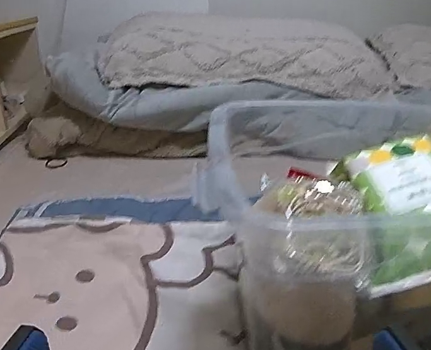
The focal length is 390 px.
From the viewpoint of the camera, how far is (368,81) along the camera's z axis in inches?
32.81

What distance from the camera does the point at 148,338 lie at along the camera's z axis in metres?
0.38

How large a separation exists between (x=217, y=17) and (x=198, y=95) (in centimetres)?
35.6

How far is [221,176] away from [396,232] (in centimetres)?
13.4

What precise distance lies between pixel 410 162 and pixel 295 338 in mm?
202

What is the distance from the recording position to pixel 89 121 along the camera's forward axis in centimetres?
79.4

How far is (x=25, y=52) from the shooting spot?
3.739 ft

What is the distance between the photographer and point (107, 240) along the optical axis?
0.51 m

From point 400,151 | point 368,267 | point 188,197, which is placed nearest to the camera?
point 368,267

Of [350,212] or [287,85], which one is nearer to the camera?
[350,212]

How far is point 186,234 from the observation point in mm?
532

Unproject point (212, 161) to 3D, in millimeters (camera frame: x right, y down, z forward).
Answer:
(-2, -11, 318)

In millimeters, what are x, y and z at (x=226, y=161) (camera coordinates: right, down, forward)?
(9, -11, 311)

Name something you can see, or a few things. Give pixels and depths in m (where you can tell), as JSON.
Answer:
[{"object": "clear plastic bin", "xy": [388, 228]}, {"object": "green-and-white packet", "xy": [407, 180], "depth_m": 0.326}, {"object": "cartoon-print blanket", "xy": [84, 291], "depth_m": 0.441}]

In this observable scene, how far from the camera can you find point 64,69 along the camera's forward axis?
0.73m

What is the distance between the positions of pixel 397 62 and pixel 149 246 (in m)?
0.80

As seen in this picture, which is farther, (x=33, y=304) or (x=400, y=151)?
(x=33, y=304)

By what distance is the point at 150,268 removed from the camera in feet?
1.58
